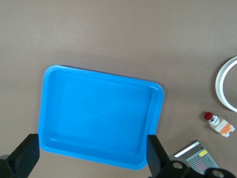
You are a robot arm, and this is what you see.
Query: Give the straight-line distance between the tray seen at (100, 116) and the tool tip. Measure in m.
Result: 0.383
